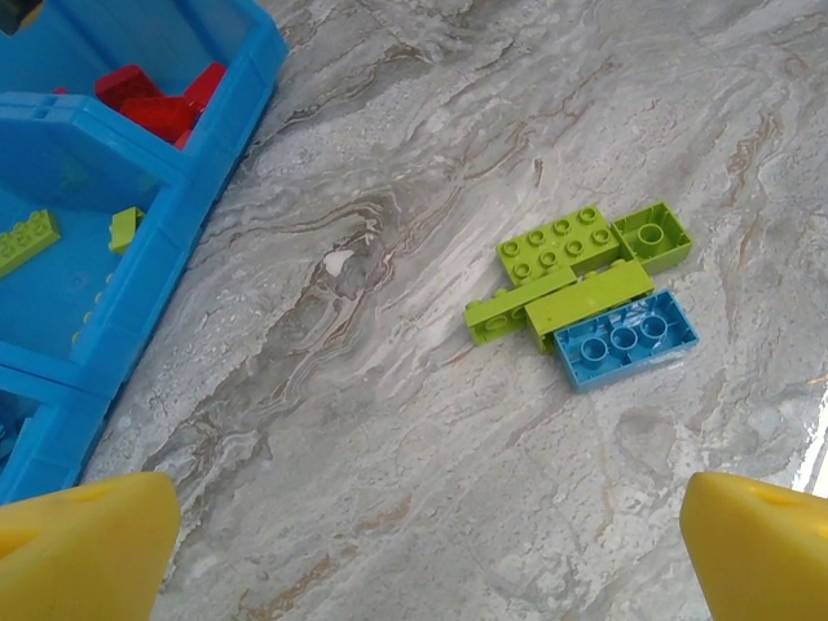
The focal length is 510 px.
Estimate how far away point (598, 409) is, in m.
0.269
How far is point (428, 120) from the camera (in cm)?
38.3
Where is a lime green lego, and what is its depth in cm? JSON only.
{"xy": [32, 236], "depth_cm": 42.4}
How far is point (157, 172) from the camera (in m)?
0.331
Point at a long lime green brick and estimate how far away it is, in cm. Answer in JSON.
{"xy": [613, 287], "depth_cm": 26.2}
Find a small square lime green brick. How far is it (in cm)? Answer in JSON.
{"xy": [127, 220], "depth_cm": 36.7}
